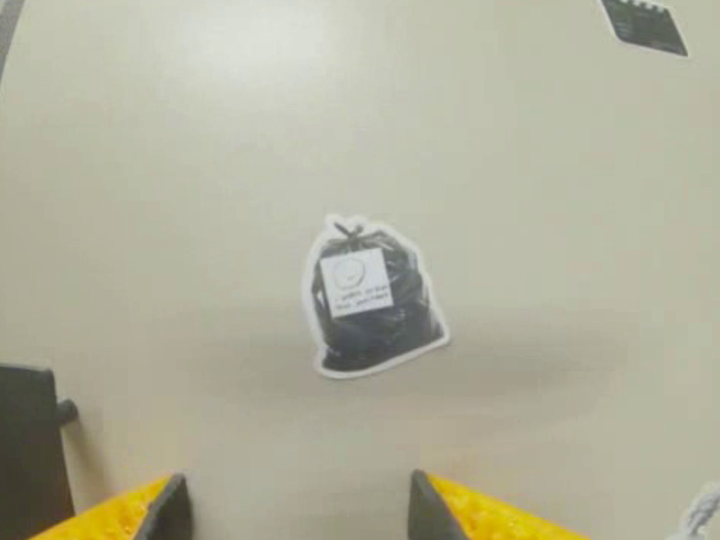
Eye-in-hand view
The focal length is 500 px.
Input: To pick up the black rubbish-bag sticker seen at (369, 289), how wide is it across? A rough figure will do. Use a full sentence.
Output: The width across the black rubbish-bag sticker seen at (369, 289) works out to 4 centimeters.
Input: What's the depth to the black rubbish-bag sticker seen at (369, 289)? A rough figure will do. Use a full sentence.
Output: From where the picture was taken, the black rubbish-bag sticker seen at (369, 289) is about 16 centimeters away.
